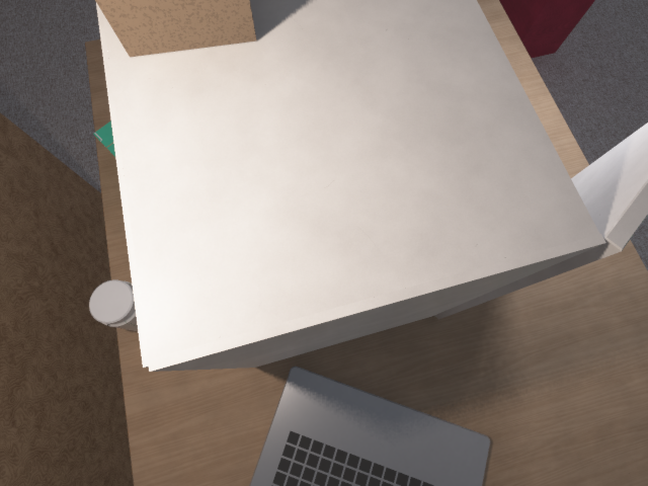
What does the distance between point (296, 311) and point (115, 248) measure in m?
0.557

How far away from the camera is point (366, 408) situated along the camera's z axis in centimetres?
58.7

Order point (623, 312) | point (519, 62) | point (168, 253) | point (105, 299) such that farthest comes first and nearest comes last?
point (519, 62) > point (623, 312) > point (105, 299) > point (168, 253)

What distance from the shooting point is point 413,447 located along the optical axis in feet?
1.875

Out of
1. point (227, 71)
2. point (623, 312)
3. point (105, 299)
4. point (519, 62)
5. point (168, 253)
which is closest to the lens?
point (168, 253)

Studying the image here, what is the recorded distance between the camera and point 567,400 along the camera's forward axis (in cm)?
60.7

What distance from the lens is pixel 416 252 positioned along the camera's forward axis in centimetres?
25.3

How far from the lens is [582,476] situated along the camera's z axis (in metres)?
0.575

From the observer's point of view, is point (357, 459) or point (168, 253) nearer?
point (168, 253)

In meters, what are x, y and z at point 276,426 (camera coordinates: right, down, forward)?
(-0.072, 0.280, 0.577)

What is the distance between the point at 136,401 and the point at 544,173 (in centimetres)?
63.1

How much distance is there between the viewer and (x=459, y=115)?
287 millimetres

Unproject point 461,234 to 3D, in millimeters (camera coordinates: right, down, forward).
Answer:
(93, -6, 257)

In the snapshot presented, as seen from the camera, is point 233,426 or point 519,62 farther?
point 519,62

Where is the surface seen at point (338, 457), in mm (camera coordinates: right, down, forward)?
(22, 319, 565)

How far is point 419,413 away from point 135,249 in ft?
1.656

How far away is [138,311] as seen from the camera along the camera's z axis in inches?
9.34

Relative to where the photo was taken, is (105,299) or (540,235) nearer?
(540,235)

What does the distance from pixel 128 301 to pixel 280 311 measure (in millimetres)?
389

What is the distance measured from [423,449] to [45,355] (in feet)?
2.773

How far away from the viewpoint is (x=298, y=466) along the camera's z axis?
56.0cm

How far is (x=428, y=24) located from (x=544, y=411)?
59.4 cm

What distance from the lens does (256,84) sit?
292mm
